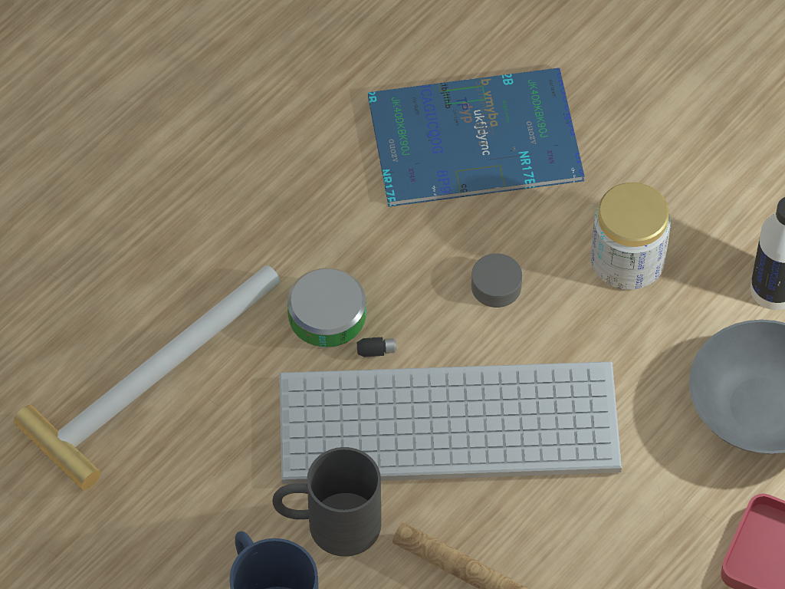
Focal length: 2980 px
Please estimate how far the keyboard at <454, 420> lies from the hammer at <136, 383>. Report lengths in feet. A rough figure will do. Spell it out. -> one foot
Depth to the keyboard at <454, 420>, please. Report lengths in feet. A rough figure will do. Spell it out. -> ten feet
What's the camera depth reading for the hammer at <136, 383>? Report lengths in feet. A rough figure will do. Spell it out. -> ten feet
Need depth of the mug at <339, 501> from the camera. Report lengths in feet. A rough figure will do. Spell it out. -> ten feet
How far back from the lens is the can at <326, 307>? Report lengths in feet. A rough figure will do. Spell it out. -> eleven feet
i need the depth for the spot at pixel <73, 521>
Report lengths in feet. A rough figure will do. Spell it out. -> ten feet
